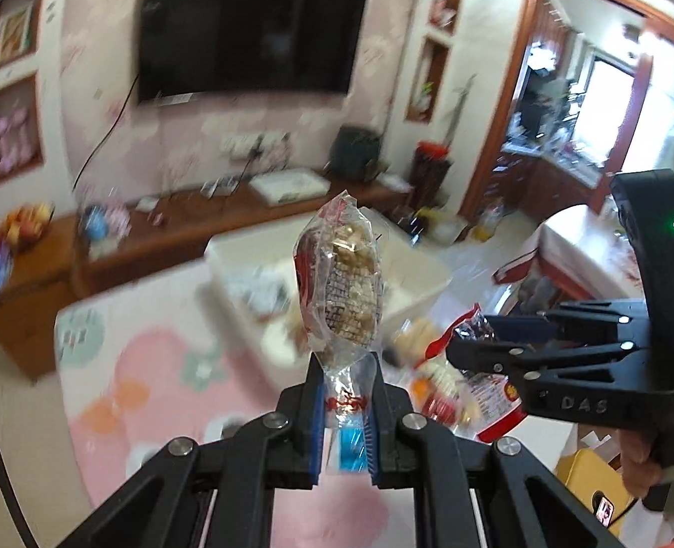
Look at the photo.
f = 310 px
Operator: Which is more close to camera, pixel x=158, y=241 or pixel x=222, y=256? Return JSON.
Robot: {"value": "pixel x=222, y=256"}
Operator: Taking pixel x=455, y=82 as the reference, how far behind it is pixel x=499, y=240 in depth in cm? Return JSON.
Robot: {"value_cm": 65.3}
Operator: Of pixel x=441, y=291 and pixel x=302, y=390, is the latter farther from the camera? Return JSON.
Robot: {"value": false}
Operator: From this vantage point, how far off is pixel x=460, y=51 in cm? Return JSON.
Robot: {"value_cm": 150.1}
